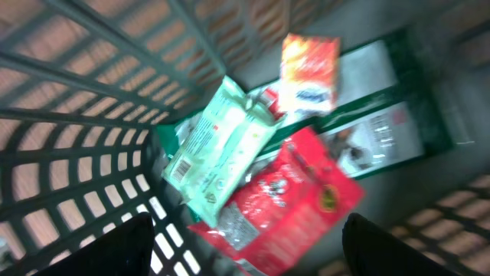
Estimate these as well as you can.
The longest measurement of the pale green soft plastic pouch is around 4.7 inches.
